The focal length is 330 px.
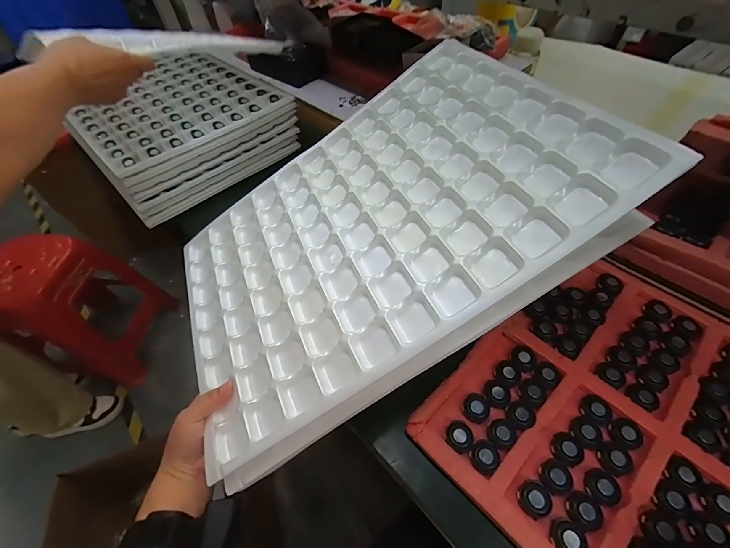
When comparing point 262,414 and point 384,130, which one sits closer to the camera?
point 262,414

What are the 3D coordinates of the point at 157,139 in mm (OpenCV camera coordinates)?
(-376, -244, 591)

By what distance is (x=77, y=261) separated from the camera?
1019mm

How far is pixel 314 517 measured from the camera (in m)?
0.974

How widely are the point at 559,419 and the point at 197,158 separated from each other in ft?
2.273

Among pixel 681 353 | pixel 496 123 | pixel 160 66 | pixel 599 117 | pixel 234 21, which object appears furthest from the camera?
pixel 234 21

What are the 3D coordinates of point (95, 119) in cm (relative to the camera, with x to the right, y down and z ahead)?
(-52.9, -30.2, 63.8)

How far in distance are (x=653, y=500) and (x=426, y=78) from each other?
1.804 feet

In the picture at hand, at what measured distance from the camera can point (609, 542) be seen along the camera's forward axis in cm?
29.7

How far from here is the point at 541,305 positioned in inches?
17.65

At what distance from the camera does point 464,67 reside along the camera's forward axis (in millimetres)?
429

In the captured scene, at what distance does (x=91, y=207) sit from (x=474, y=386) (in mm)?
1674

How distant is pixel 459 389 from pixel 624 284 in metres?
0.290

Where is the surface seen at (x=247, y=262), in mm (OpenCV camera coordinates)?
(-161, -16, 447)

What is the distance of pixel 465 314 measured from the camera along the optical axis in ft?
0.965

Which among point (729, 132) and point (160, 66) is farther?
point (160, 66)

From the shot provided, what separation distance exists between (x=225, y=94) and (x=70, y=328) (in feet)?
2.874

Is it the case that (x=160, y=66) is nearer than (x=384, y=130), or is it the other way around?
(x=384, y=130)

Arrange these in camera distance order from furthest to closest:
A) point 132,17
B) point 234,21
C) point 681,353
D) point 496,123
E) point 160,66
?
point 132,17, point 234,21, point 160,66, point 681,353, point 496,123

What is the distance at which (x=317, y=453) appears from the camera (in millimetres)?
1043

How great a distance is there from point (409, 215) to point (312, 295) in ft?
0.470

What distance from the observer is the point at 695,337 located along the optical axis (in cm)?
40.7

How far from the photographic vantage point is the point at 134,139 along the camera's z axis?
1.937 ft
